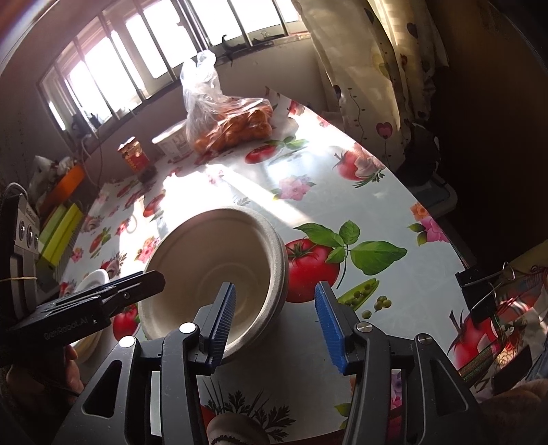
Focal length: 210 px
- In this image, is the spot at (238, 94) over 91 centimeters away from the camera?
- nope
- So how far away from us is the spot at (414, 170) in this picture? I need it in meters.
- about 0.531 meters
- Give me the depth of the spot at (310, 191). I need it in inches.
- about 10.2 inches
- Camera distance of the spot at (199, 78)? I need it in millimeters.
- about 299 millimeters
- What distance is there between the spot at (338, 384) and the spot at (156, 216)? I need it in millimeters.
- about 392 millimeters
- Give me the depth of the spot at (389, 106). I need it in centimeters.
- about 36.9 centimeters
